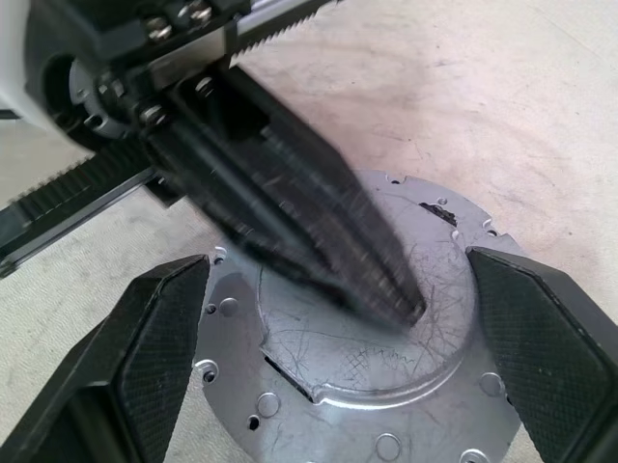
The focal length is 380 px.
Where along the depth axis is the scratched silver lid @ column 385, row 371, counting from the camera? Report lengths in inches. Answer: I'd estimate 3.2 in.
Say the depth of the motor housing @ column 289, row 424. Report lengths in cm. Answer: Its depth is about 8.0 cm.
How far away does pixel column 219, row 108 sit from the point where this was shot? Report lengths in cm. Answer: Pixel column 219, row 108 sits about 8.5 cm away.
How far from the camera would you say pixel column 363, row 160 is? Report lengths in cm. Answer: It's 17.9 cm away.
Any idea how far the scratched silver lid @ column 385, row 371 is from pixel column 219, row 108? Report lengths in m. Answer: Just about 0.068 m.
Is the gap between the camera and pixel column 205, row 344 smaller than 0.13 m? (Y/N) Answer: Y
